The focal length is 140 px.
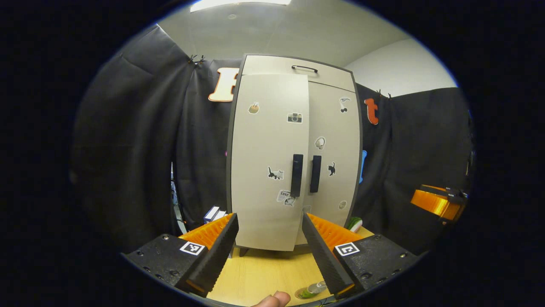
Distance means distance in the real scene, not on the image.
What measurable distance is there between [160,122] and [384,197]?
5.661ft

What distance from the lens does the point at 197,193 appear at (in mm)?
755

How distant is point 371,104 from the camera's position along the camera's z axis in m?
0.841

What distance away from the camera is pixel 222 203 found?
796 mm

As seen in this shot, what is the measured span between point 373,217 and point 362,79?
1.970 m

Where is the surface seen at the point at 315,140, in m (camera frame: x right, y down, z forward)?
(0.145, -0.055, 0.431)

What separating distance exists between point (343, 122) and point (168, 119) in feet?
2.773

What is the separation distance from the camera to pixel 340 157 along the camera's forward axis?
0.443 metres

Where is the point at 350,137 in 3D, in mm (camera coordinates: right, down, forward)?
(296, -75, 447)

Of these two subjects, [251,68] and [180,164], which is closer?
[251,68]

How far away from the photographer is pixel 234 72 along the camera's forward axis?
718mm

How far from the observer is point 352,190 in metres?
0.455

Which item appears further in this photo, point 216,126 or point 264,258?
point 216,126

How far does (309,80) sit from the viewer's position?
1.425ft

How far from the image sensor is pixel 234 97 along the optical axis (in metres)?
0.426

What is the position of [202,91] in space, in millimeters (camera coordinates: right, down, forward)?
(-446, -469, 713)

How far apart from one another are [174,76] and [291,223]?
1.009 meters

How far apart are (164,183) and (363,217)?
4.927ft

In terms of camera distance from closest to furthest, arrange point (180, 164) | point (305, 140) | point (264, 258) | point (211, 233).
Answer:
point (211, 233) → point (305, 140) → point (264, 258) → point (180, 164)

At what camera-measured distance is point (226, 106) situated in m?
0.739

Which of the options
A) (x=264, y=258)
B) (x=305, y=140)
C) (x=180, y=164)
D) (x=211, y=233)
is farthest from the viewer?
(x=180, y=164)

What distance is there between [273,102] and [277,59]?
28.0 centimetres

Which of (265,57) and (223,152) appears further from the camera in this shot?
(223,152)
